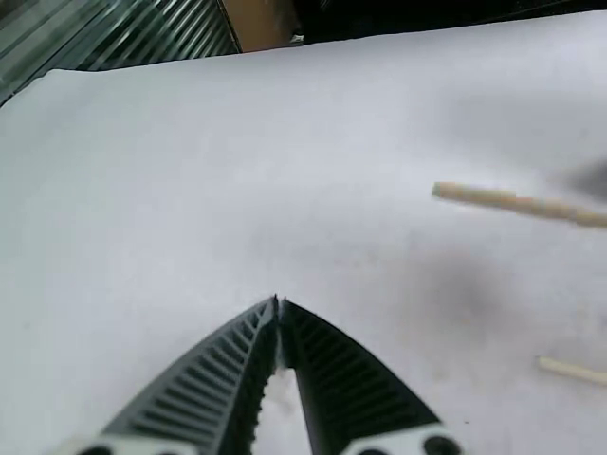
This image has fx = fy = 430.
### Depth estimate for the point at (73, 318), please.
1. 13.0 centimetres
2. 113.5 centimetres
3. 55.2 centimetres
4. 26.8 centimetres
4

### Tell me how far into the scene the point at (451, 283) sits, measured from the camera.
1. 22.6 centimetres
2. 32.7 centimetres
1

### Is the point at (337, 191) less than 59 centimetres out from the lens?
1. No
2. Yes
2

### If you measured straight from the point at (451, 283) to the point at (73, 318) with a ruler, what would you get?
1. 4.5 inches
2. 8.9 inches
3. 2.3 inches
2

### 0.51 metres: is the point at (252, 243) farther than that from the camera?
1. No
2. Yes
1

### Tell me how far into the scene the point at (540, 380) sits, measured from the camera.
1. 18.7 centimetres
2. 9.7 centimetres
1

